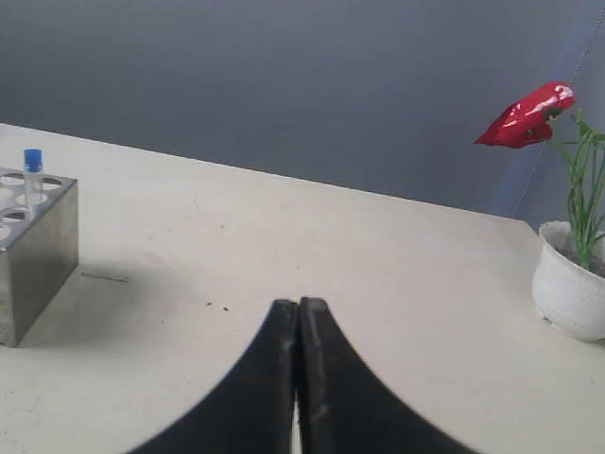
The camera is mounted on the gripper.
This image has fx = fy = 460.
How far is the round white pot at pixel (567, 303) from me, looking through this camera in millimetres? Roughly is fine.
465
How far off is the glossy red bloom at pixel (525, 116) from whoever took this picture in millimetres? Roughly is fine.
644
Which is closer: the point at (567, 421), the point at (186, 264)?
point at (567, 421)
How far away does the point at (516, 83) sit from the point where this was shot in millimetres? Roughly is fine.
890
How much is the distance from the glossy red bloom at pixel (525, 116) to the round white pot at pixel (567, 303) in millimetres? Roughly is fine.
286
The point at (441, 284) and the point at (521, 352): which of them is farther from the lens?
point at (441, 284)
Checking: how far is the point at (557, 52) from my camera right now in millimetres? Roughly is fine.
869
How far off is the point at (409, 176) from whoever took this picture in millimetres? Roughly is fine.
988
